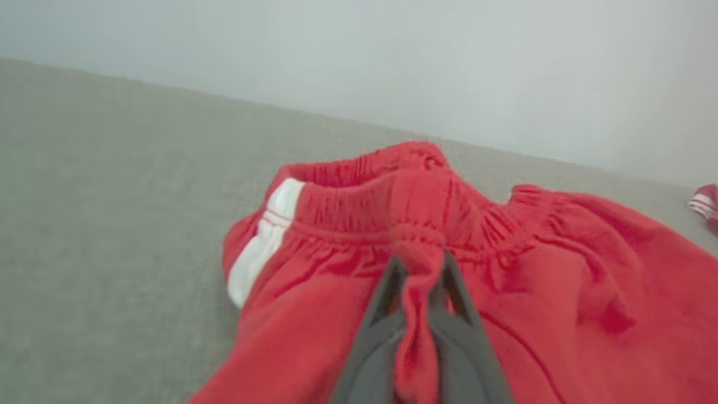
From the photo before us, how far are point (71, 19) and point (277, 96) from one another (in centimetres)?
21.4

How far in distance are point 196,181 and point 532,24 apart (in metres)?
0.459

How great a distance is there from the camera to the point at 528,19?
1.683 ft

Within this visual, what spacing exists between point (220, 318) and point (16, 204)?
0.124 m

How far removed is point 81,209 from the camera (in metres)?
0.222

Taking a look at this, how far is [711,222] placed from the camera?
0.375 metres

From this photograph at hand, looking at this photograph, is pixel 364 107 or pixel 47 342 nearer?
pixel 47 342

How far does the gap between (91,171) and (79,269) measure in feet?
0.267

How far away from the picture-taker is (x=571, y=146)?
618mm

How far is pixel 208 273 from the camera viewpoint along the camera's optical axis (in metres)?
0.202

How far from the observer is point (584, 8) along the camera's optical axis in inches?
20.09

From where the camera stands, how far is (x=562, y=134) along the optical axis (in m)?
0.607

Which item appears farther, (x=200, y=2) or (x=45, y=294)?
(x=200, y=2)

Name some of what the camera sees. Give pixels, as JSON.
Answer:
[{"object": "shorts", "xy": [549, 336]}]

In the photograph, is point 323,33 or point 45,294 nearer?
point 45,294

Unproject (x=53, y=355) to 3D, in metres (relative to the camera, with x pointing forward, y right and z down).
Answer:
(0.157, -0.114, 0.057)

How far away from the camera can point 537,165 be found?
16.39 inches

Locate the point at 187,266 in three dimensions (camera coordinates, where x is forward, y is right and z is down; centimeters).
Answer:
(20.3, -8.1, 3.1)
